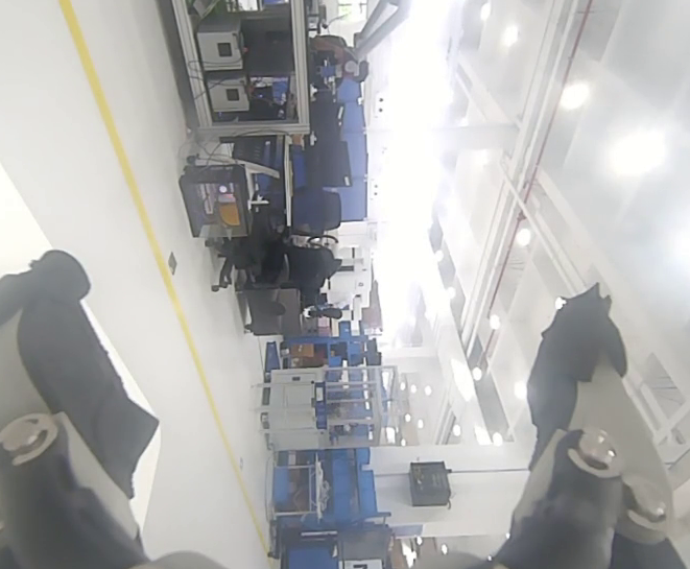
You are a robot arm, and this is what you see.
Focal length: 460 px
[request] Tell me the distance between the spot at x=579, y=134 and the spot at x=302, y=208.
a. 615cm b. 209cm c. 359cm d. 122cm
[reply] c
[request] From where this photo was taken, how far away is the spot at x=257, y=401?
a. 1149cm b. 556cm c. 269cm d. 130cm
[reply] b
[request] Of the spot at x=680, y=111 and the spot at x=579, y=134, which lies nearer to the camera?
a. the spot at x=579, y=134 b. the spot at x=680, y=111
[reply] b
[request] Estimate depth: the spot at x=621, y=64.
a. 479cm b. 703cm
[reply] a
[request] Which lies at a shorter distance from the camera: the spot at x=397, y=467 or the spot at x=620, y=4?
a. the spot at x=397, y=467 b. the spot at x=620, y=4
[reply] b
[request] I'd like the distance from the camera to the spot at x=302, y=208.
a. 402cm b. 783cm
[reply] a
